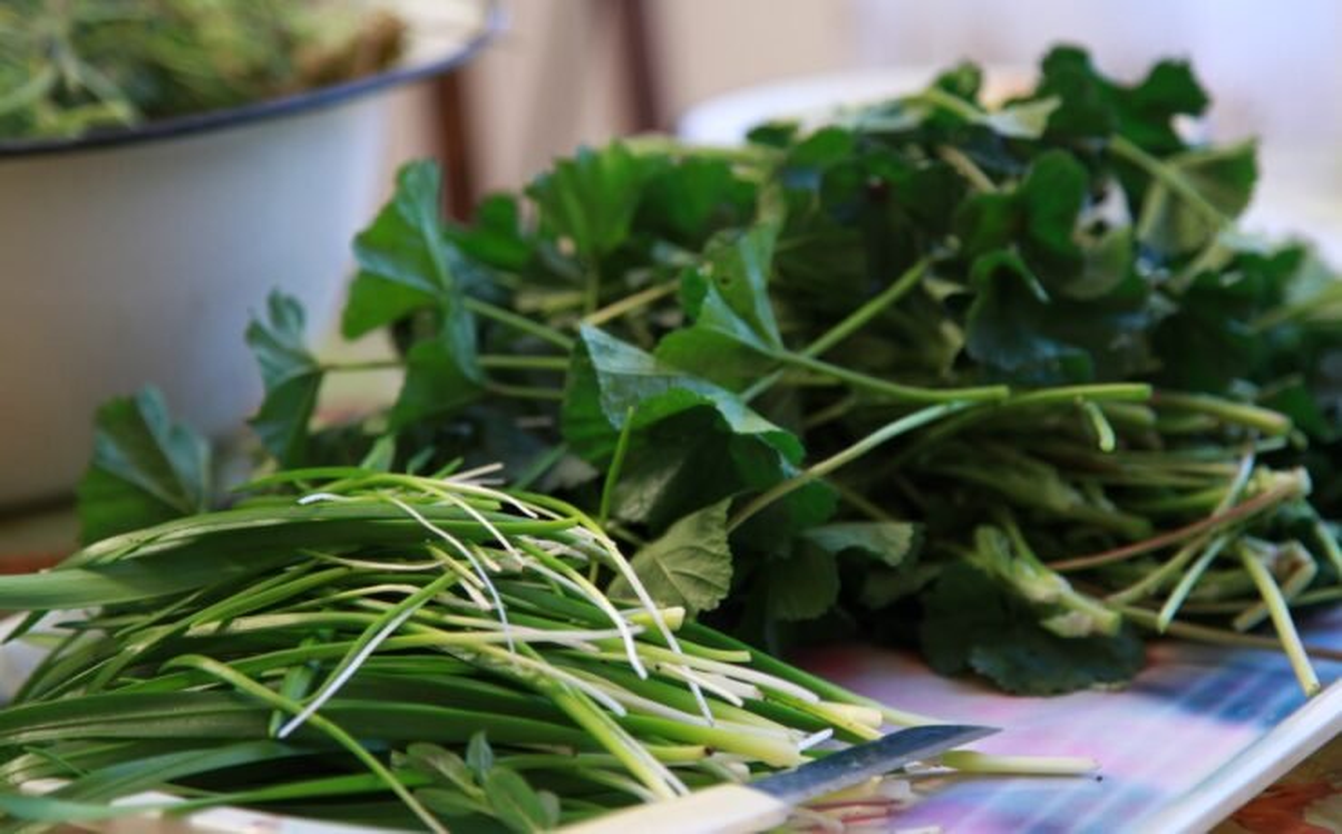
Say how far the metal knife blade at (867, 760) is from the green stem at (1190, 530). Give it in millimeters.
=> 178
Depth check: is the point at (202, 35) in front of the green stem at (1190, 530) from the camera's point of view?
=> No.
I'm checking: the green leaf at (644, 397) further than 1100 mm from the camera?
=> No.
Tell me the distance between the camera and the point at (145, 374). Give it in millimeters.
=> 962
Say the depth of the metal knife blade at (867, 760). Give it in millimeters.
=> 651
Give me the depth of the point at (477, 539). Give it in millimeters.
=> 681
